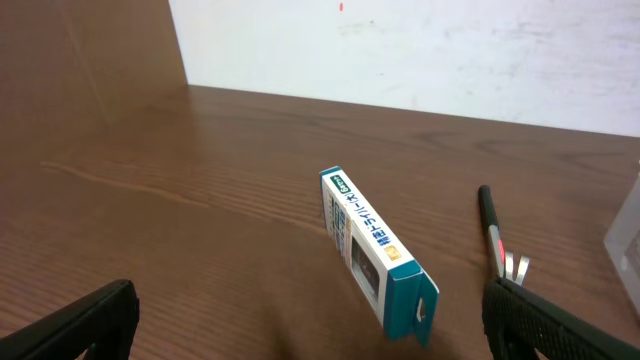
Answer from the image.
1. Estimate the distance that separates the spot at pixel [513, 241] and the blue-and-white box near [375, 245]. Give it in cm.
19.1cm
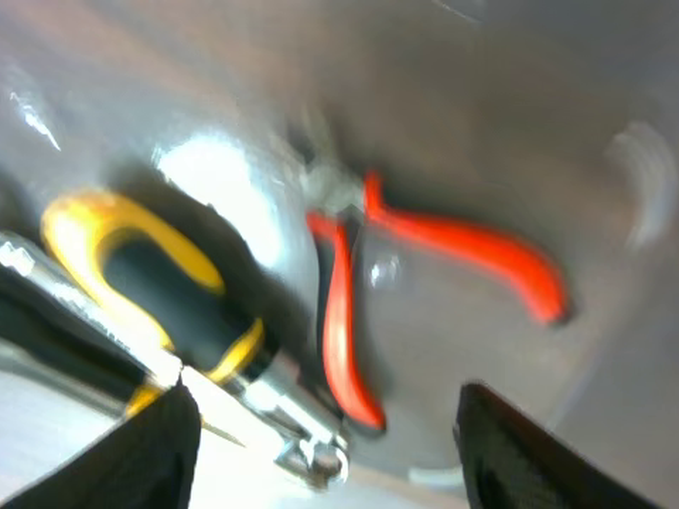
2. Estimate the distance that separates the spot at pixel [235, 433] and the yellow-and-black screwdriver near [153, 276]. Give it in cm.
6.6cm
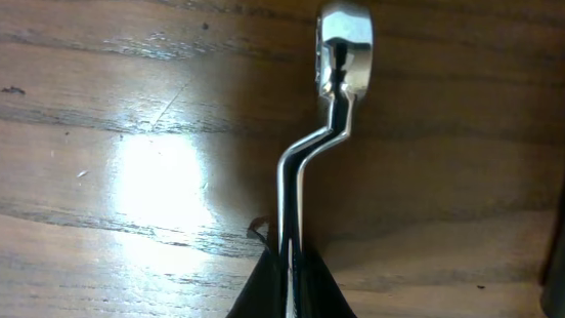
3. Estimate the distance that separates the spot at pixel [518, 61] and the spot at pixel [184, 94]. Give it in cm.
7.5cm
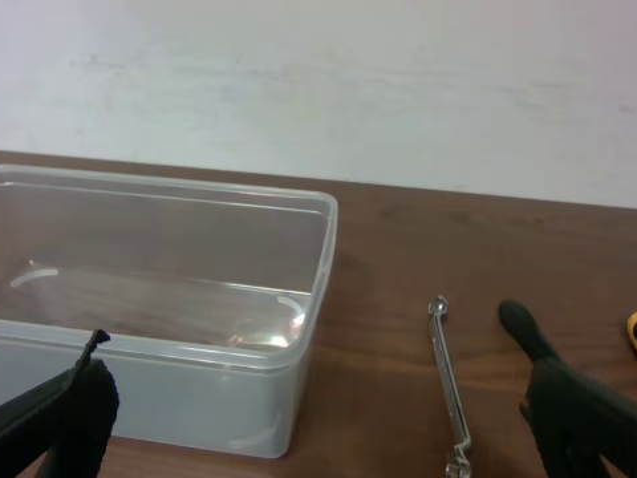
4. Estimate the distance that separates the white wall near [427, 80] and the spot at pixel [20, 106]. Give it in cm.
60.1cm
